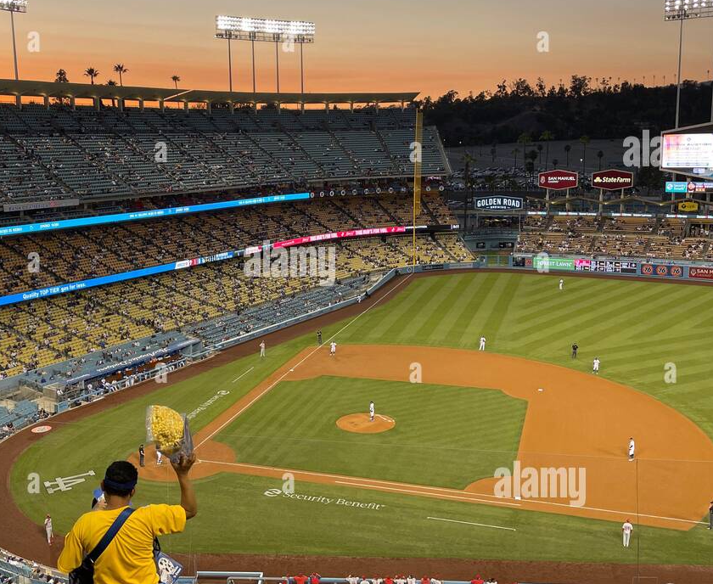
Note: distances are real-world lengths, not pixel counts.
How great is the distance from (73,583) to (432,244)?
2799 inches

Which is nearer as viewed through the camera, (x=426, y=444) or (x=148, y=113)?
(x=426, y=444)

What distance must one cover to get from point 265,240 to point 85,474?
37.8 metres

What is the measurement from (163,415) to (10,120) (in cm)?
5644

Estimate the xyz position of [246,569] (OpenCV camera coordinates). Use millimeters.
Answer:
(-3339, 8403, 22652)

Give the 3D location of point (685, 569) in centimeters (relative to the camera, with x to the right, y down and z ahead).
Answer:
(948, 805, 2280)

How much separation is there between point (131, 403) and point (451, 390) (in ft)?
52.3

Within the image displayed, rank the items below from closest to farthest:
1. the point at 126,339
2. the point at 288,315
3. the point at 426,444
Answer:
the point at 426,444 → the point at 126,339 → the point at 288,315

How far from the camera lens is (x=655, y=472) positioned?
29321 millimetres

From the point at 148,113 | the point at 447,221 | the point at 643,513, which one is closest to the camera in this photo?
the point at 643,513

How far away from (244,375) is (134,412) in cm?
755

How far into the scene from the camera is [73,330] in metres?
43.4

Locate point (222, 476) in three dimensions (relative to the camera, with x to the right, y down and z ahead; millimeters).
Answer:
(-5159, 7116, 28769)

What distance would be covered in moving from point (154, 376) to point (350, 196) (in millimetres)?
40584

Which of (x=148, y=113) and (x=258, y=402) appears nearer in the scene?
(x=258, y=402)

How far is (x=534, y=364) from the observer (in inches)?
1701

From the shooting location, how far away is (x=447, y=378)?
4081cm

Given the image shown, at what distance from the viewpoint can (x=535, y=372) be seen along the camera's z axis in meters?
41.8

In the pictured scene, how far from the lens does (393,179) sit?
260 feet

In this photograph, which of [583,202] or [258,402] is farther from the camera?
[583,202]

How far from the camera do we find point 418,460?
30.0m

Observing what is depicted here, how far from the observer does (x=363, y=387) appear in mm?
39366

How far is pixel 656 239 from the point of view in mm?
72501
